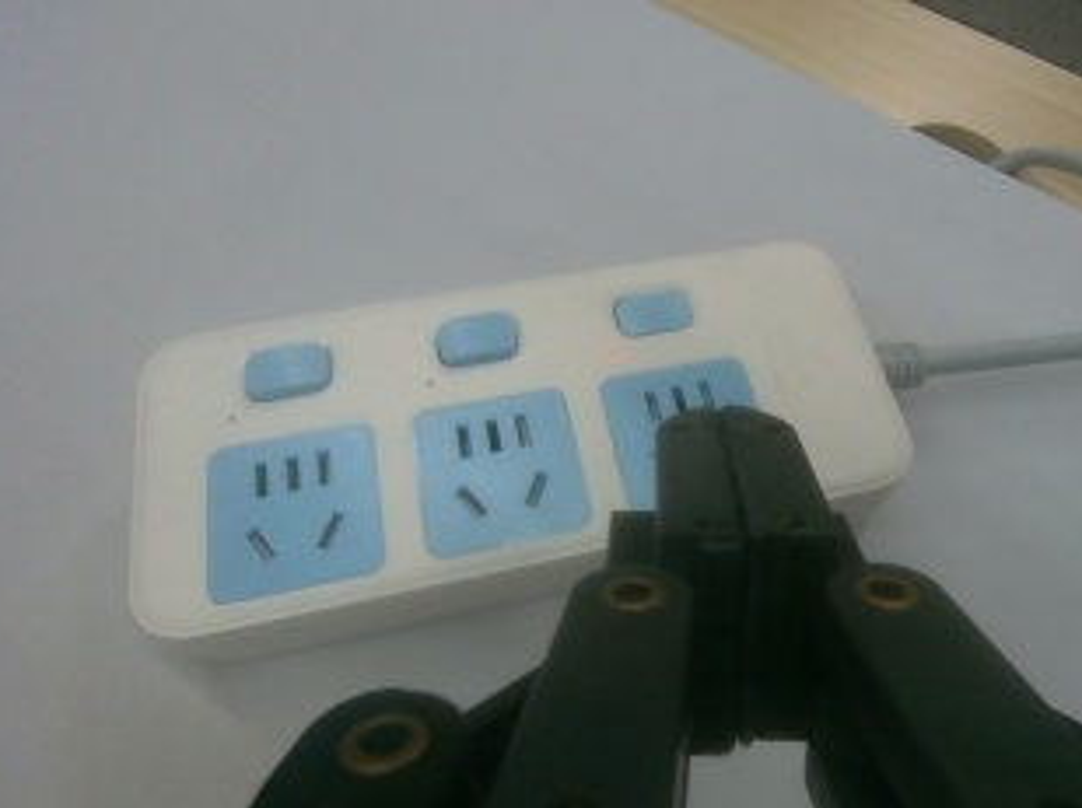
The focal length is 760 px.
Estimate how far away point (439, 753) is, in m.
0.056
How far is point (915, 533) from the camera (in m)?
0.197
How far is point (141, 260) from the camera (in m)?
0.218
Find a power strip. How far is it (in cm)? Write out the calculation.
Position in the image: (397, 452)
Opposite edges: (135, 513), (877, 365)
Span in pixels = √((877 − 135)² + (513 − 365)²) = 757 px
Real span ≈ 16.6 cm
Distance from the camera = focal length × real span ÷ span in pixels = 760 × 16.6 ÷ 757 = 16.7 cm
